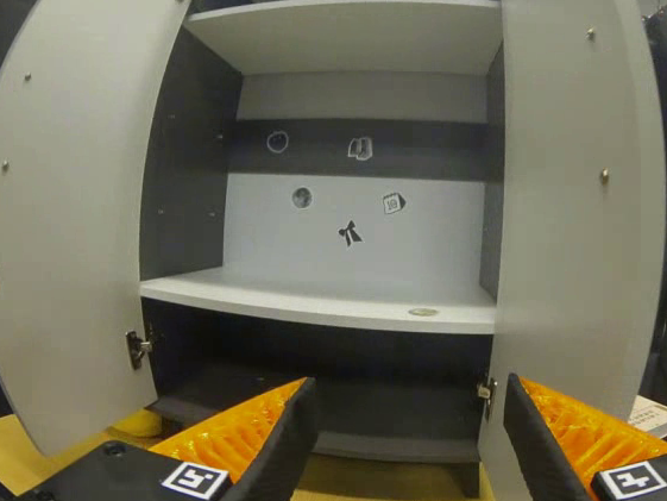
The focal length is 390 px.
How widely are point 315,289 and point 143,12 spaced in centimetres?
51.1

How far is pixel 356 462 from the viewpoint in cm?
51.6

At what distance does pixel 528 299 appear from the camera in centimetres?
26.8

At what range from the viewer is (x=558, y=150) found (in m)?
0.211

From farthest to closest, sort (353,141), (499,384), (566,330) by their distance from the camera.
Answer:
(353,141), (499,384), (566,330)

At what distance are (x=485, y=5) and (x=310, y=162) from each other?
1.403ft

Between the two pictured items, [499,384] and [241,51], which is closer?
[499,384]

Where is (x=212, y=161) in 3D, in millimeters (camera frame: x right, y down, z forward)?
(-227, -176, 656)

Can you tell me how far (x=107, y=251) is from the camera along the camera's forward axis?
16.09 inches

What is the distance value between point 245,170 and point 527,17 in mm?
576

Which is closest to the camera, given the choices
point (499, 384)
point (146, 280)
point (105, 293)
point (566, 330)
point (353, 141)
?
point (566, 330)

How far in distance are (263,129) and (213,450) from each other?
696mm

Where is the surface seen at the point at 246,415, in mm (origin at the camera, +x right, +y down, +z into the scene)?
(-33, 64, 119)

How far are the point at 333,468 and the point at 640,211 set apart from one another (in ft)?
1.861

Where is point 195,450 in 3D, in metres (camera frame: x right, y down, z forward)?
(-0.045, 0.067, 0.095)

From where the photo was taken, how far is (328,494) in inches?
17.04

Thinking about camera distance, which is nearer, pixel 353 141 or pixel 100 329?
pixel 100 329

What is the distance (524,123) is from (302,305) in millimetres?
325

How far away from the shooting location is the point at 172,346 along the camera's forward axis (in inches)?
21.25

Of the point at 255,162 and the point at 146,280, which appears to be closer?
the point at 146,280

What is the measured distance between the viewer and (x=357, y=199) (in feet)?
2.205

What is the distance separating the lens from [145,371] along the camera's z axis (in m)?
0.462

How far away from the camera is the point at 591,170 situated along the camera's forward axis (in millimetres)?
161
